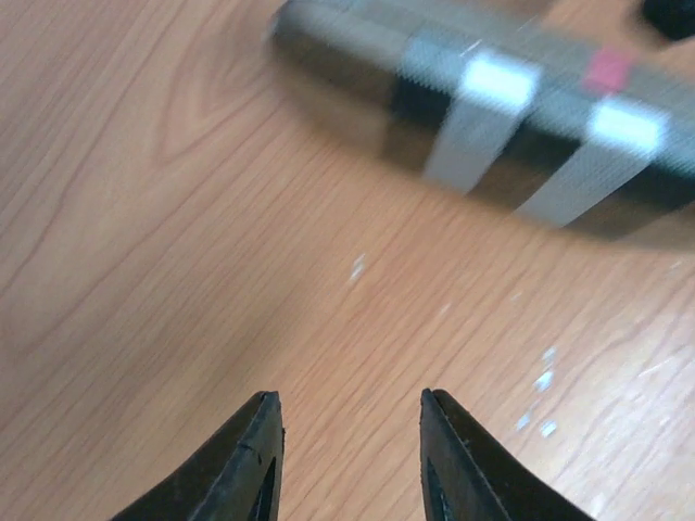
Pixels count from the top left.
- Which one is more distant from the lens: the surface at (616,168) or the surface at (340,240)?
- The surface at (340,240).
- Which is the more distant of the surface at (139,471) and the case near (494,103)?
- the surface at (139,471)
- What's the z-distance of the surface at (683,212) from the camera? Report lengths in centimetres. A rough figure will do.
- Maybe 12 centimetres.
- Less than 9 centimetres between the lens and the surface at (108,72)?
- No
